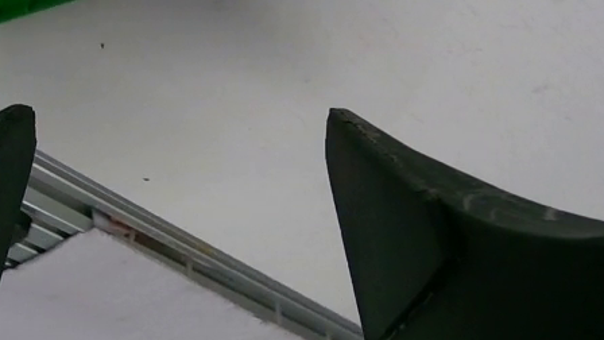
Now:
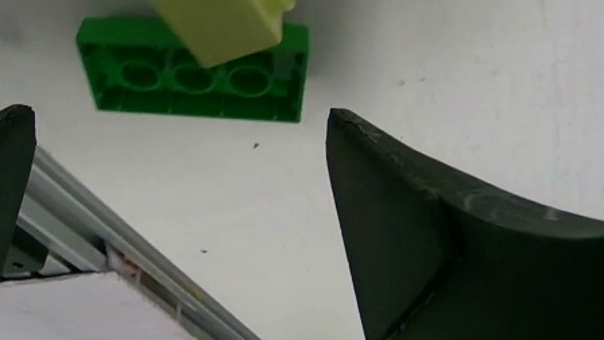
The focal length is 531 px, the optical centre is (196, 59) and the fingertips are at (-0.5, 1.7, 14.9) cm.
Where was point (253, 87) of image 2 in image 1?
out of view
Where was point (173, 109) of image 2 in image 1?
out of view
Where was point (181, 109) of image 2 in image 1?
out of view
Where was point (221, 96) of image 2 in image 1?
out of view
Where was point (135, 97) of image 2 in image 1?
out of view
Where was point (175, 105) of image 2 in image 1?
out of view
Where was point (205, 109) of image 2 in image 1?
[15, 10]
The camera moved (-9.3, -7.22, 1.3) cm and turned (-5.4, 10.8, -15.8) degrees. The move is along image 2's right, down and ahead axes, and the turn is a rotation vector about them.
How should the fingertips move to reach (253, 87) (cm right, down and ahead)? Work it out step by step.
Same point in image 1: out of view, so can't triangulate
Depth ≈ 15.4 cm
Right of the camera = (x − centre x) × depth / focal length = (253 − 196) × 15.4 / 531 = 1.7 cm
Down from the camera = (y − centre y) × depth / focal length = (87 − 59) × 15.4 / 531 = 0.8 cm
Offset = (right, down, depth) − fingertips = (1.7, 0.8, 15.4) − (-0.5, 1.7, 14.9) = (2.2, -0.9, 0.5) cm
If I closed now, would that point be between the fingertips? maybe
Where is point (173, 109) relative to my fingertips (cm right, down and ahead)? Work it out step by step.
Same point in image 1: out of view, so can't triangulate
Depth ≈ 16.3 cm
Right of the camera = (x − centre x) × depth / focal length = (173 − 196) × 16.3 / 531 = -0.7 cm
Down from the camera = (y − centre y) × depth / focal length = (109 − 59) × 16.3 / 531 = 1.5 cm
Offset = (right, down, depth) − fingertips = (-0.7, 1.5, 16.3) − (-0.5, 1.7, 14.9) = (-0.2, -0.2, 1.4) cm
If I closed now, would that point be between the fingertips? maybe
